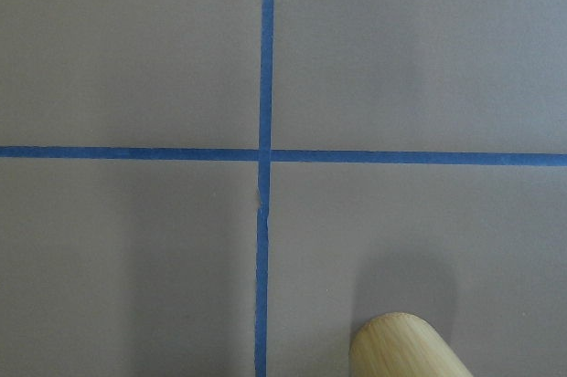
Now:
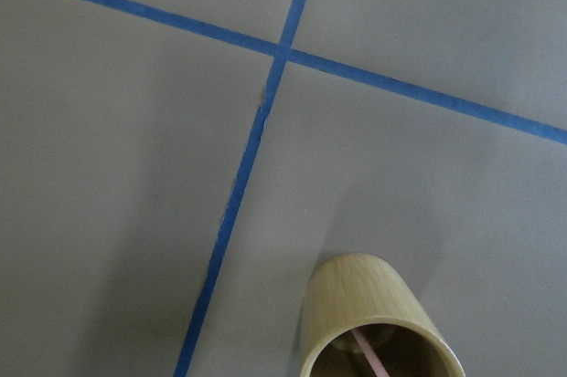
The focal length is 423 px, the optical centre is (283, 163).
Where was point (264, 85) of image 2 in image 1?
[257, 188]
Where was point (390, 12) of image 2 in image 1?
[349, 94]
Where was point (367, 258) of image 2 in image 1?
[395, 320]
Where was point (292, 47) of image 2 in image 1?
[271, 148]
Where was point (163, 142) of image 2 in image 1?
[180, 266]
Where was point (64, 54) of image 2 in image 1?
[66, 212]
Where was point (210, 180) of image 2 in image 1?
[233, 287]
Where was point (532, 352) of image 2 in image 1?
[562, 354]
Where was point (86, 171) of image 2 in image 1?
[116, 313]
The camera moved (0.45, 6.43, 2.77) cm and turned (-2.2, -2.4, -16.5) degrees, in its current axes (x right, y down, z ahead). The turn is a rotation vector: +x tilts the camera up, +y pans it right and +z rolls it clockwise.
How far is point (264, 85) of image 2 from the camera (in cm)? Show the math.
In image 1: (257, 188)
Lens distortion: small
Without the rotation = (257, 188) rotated by (2.2, 2.4, 16.5) degrees = (271, 166)
Disparity in y = 166 - 85 = 81 px
Pixels from centre = 166 - 163 = 3 px
Depth = (focal length * move down - pixels from centre * move ahead) / disparity = (423 * 6.43 - 3 * 2.77) / 81 = (2719.89 - 8.31) / 81 = 2711.58 / 81 = 33.5 cm
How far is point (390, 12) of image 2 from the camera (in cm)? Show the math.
In image 1: (349, 94)
Lens distortion: small
Without the rotation = (349, 94) rotated by (2.2, 2.4, 16.5) degrees = (387, 101)
Disparity in y = 101 - 12 = 89 px
Pixels from centre = 101 - 163 = -62 px
Depth = (focal length * move down - pixels from centre * move ahead) / disparity = (423 * 6.43 - (-62) * 2.77) / 89 = (2719.89 - (-171.74)) / 89 = 2891.63 / 89 = 32.5 cm
